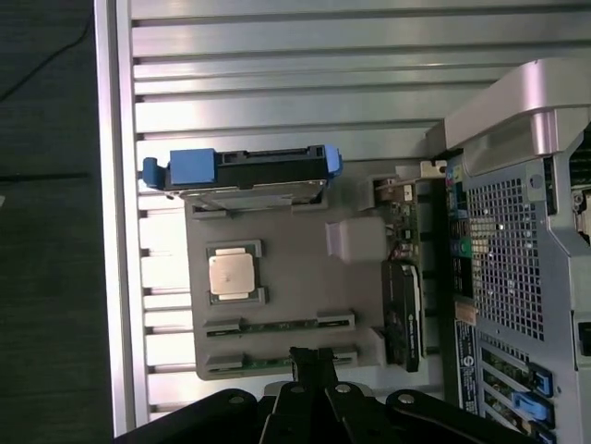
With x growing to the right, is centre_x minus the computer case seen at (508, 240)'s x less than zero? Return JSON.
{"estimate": "yes"}
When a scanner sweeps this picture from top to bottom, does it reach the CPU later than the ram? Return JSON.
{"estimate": "no"}
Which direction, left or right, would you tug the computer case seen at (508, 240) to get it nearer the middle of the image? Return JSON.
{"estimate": "left"}
